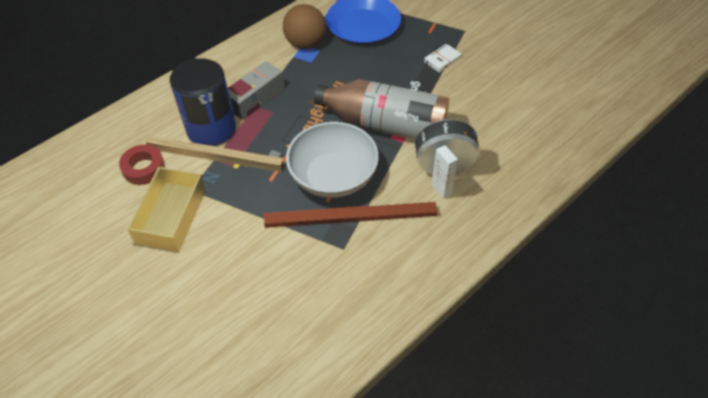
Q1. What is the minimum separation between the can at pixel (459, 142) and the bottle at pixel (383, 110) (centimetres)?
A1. 0.9 cm

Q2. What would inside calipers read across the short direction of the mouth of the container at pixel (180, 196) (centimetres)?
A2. 5.6 cm

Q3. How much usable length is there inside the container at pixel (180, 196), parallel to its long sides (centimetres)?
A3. 9.9 cm

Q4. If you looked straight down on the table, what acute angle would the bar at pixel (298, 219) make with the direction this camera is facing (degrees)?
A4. 87 degrees

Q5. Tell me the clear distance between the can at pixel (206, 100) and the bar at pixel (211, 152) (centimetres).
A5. 0.6 cm

